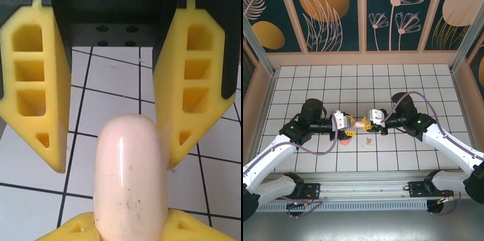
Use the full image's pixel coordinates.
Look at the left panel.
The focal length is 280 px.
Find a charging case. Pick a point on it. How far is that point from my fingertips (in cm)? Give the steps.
Where the fingertips would meet: at (130, 231), depth ≈ 9.3 cm
Charging case: at (131, 175), depth ≈ 7.9 cm
Forward = object depth - fingertip depth = 7.9 - 9.3 = -1.4 cm
Right of the fingertips ≈ 0.0 cm
Down from the fingertips ≈ -2.1 cm
Distance = √(forward² + right² + down²) = √((-1.4)² + 0.0² + (-2.1)²) = 2.5 cm
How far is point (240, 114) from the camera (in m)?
0.550
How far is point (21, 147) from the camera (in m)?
0.378
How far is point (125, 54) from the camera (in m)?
0.574
